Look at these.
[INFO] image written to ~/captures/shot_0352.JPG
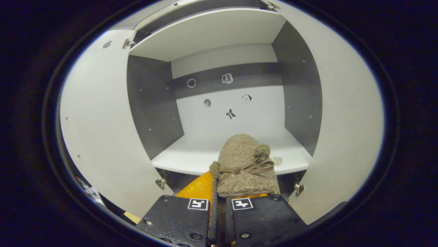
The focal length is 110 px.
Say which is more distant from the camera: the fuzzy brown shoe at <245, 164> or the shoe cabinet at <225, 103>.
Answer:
The shoe cabinet.
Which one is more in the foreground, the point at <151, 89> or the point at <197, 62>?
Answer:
The point at <151, 89>.
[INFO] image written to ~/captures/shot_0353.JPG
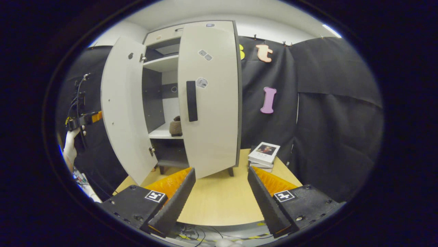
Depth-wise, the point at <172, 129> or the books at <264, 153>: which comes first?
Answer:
The point at <172, 129>.
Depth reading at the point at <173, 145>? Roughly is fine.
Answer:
Approx. 30 inches.
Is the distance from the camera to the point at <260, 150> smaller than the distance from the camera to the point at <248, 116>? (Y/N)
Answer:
Y.
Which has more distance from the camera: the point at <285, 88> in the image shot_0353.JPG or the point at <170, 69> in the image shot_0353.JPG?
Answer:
The point at <285, 88> in the image shot_0353.JPG.
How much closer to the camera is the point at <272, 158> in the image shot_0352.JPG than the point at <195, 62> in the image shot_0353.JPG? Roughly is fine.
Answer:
3 inches.
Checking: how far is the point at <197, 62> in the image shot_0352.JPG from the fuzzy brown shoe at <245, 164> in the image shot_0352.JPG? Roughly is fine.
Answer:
Approx. 20 inches.
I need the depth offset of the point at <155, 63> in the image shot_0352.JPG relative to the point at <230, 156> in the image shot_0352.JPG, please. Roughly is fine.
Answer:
Approx. 8 inches.
